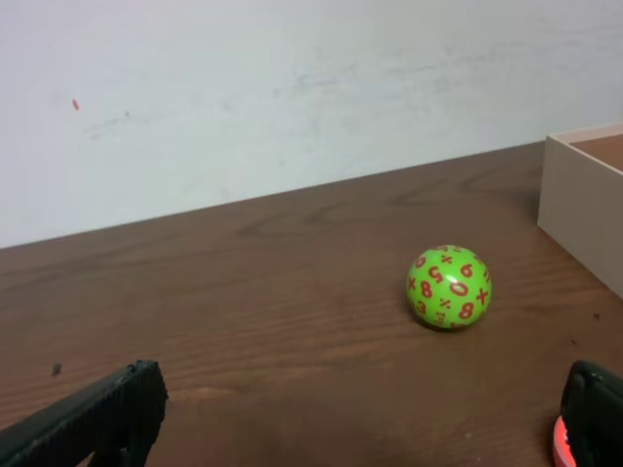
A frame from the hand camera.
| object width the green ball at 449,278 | 0.063 m |
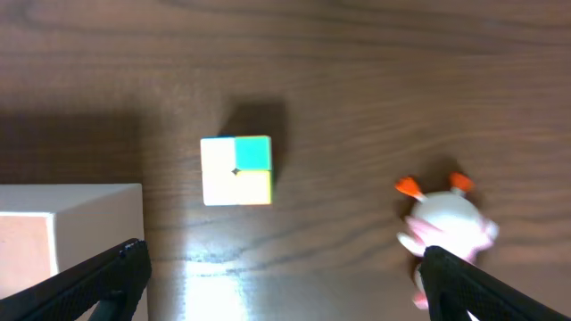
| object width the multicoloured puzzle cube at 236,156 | 0.050 m |
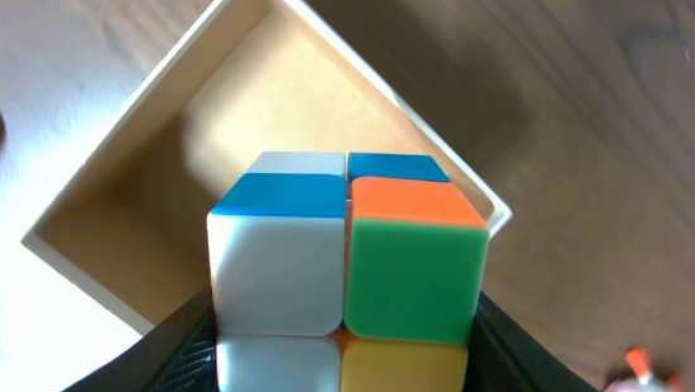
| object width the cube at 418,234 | 0.024 m |
